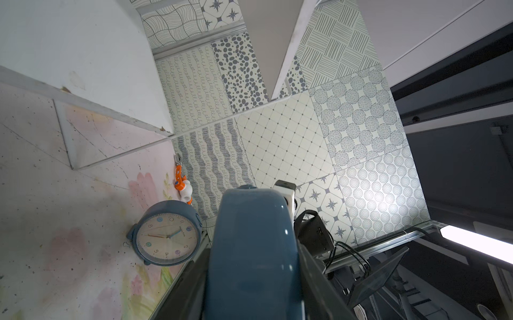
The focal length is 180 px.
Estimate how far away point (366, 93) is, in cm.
77.7
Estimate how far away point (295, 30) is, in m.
0.137
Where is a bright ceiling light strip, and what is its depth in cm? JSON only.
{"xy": [460, 237], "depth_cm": 62.7}
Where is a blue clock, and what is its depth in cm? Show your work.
Pixel: (164, 237)
Edge pixels: (151, 206), (183, 261)
Apparent size = √((183 - 151)² + (261 - 206)²) = 64 px
Actual size ≈ 12.8 cm
Distance = focal length × actual size / apparent size = 180 × 12.8 / 64 = 36.0 cm
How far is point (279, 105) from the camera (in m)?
0.777
